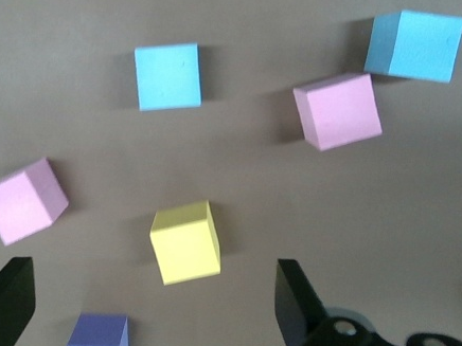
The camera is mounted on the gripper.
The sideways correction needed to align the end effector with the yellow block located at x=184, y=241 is 0.6 inches right.
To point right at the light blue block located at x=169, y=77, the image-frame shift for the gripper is up.
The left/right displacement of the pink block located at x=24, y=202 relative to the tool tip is 6.0 inches left.
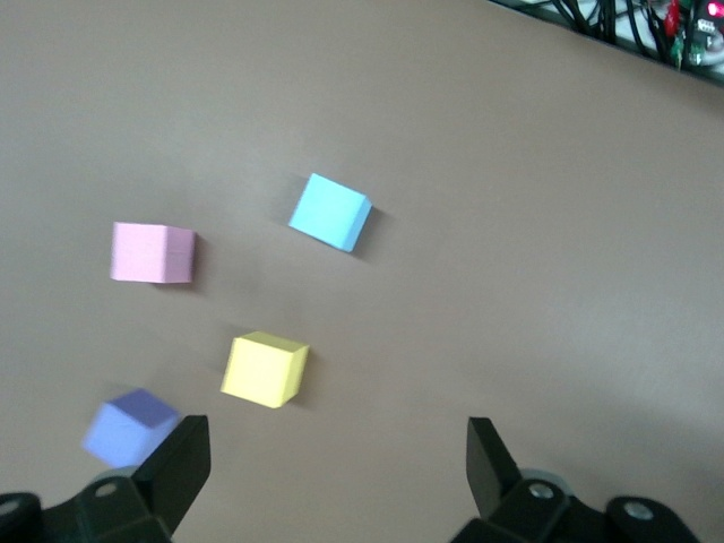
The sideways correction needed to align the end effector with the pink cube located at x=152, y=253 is 8.7 inches left.
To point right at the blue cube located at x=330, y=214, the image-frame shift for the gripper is up.
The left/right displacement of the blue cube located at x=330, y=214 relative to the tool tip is 1.0 inches left.
